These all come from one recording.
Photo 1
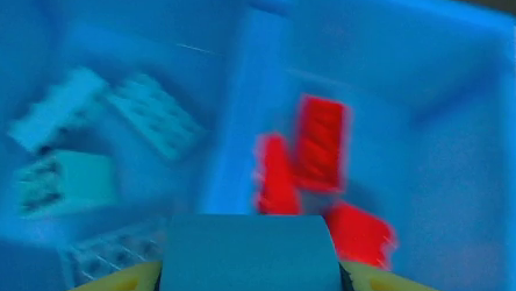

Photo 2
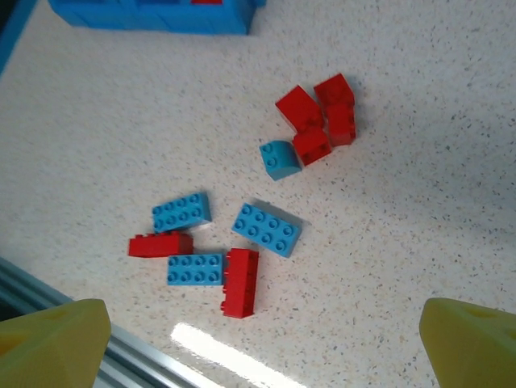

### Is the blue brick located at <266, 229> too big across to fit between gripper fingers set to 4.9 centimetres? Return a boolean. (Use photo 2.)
false

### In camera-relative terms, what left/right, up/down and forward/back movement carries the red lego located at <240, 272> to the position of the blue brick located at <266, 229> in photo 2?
2.5 centimetres to the right, 3.9 centimetres up, 1.4 centimetres forward

